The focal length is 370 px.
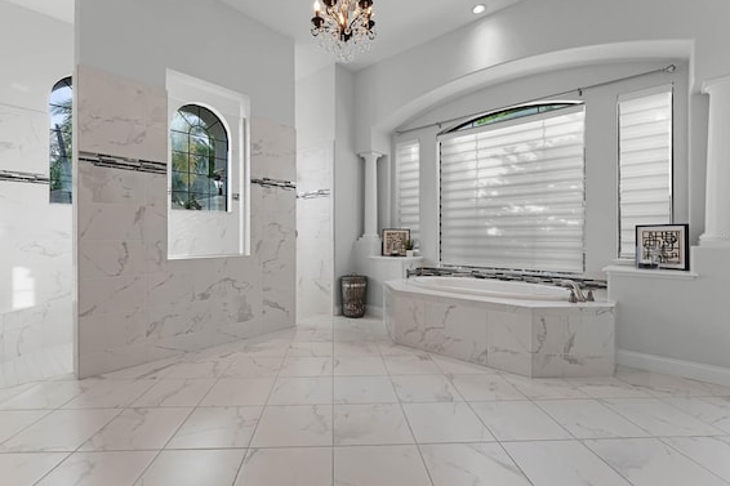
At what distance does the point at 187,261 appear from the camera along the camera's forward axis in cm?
322

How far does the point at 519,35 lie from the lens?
351cm

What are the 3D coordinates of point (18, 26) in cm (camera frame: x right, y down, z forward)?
(-316, -198, 325)

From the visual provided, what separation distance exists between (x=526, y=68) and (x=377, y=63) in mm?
1843

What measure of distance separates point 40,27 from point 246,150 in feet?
7.18

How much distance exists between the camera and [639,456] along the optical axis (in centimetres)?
175

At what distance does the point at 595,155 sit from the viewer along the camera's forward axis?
3.46m

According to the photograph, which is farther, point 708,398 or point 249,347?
point 249,347

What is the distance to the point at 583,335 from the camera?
9.01 feet

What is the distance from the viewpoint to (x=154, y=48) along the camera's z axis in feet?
9.80

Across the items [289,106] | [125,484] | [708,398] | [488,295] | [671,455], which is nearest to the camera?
[125,484]

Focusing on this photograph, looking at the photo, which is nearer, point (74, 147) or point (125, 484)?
point (125, 484)

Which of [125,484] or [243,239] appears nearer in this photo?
[125,484]

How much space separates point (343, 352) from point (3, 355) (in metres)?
2.86

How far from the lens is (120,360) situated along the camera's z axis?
2.79 meters

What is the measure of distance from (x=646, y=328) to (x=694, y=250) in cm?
66

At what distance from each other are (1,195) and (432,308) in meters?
3.91

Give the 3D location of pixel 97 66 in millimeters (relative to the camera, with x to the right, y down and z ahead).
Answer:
(-1973, -1301, 2648)

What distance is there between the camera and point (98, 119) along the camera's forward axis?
267 cm

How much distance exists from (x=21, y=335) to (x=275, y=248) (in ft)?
7.66

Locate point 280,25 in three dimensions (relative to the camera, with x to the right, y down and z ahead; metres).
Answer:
(-0.89, -2.27, 3.82)

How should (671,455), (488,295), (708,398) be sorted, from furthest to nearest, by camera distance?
(488,295), (708,398), (671,455)

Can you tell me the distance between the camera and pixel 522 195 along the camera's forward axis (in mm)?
3954
